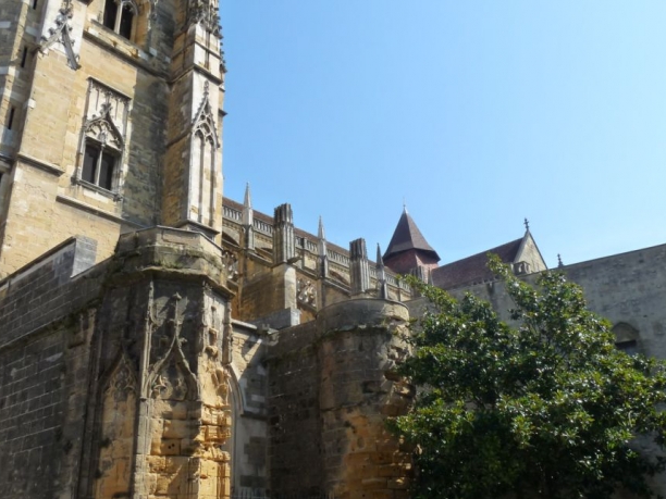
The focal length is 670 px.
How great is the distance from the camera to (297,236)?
125 feet

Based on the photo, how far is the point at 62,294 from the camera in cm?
1100

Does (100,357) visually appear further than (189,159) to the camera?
No

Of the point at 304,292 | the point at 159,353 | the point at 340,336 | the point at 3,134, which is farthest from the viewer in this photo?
the point at 304,292

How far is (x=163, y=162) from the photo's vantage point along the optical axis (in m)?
18.6

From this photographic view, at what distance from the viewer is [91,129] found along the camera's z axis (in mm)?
16918

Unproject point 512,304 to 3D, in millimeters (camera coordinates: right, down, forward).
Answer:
(4121, 1281, 15474)

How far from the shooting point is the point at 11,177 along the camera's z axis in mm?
14257

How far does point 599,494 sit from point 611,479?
0.55m

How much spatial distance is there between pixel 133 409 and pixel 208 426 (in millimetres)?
1022

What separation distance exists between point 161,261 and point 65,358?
2.32 m

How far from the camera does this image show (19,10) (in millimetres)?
16480

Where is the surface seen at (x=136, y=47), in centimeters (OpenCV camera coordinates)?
(-572, -589, 1948)

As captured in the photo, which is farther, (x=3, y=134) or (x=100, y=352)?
(x=3, y=134)

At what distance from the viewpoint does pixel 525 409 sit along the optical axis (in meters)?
10.5

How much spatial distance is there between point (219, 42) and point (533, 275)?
472 inches

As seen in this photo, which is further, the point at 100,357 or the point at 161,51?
the point at 161,51

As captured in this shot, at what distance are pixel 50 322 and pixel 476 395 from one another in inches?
287

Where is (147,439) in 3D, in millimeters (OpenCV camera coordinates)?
(-2324, 2385, 8312)

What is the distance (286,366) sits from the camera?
46.1 ft

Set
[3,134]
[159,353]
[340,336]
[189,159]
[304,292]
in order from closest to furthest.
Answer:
[159,353], [340,336], [3,134], [189,159], [304,292]

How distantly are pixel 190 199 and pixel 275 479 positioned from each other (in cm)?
764

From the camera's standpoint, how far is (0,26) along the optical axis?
53.1 ft
